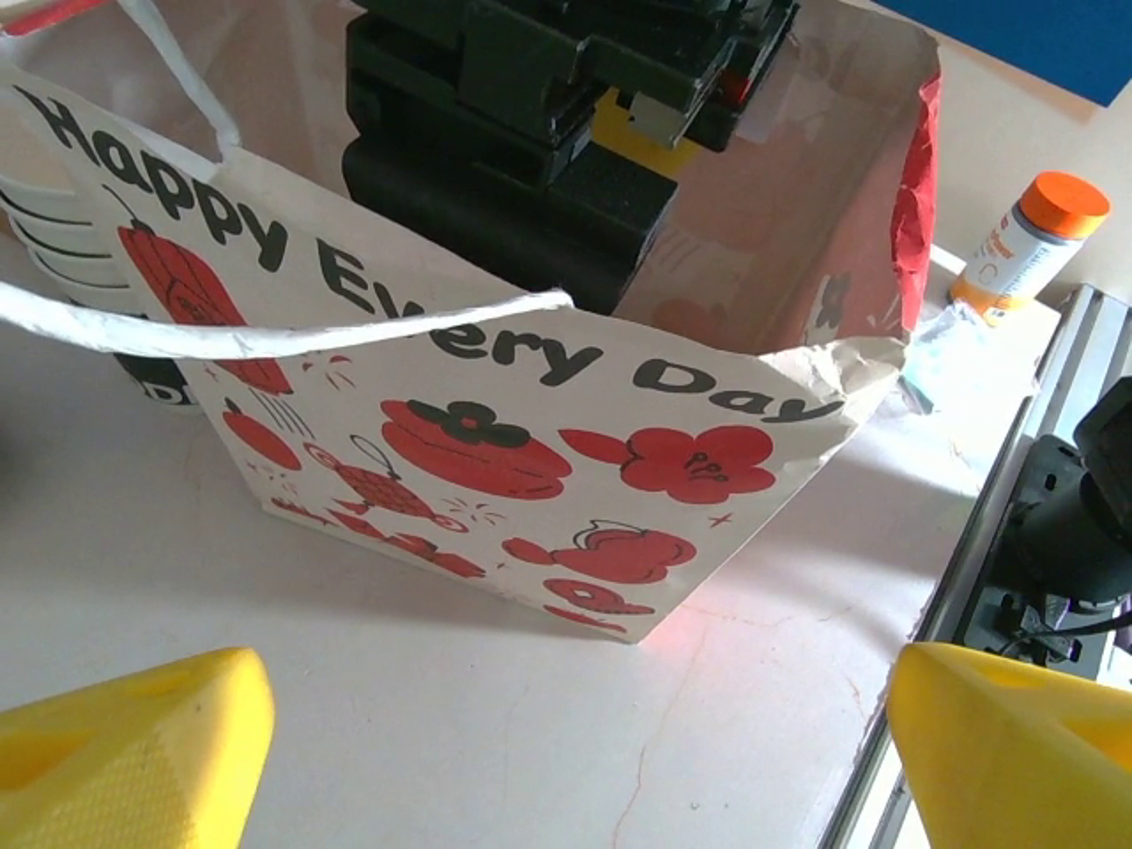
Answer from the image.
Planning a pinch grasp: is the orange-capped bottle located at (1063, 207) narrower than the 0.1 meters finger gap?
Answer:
Yes.
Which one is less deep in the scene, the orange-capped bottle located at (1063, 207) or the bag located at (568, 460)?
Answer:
The bag.
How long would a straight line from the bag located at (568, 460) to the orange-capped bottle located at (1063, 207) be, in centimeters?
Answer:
Approx. 45.3 centimeters.
